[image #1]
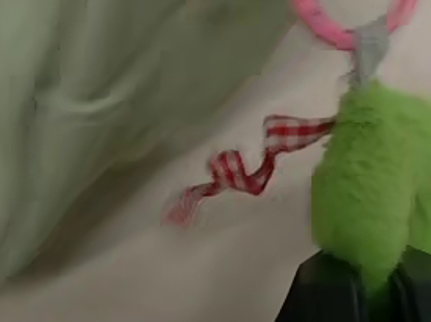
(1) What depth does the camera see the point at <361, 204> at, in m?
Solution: Roughly 0.080 meters
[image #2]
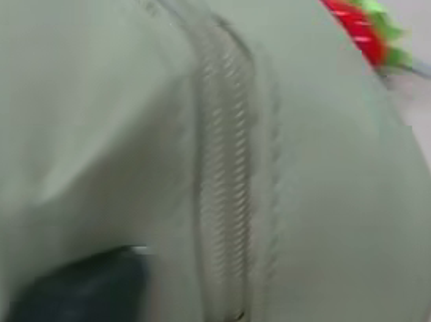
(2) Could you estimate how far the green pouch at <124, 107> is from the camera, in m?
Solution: Roughly 0.091 meters
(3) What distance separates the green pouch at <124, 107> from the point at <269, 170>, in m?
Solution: Roughly 0.025 meters
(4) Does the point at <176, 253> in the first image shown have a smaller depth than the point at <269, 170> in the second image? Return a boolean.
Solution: False
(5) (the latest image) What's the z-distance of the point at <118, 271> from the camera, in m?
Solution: Roughly 0.089 meters
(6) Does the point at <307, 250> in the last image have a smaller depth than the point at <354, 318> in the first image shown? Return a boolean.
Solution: False
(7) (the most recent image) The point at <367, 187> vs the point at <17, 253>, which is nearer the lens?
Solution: The point at <17, 253>
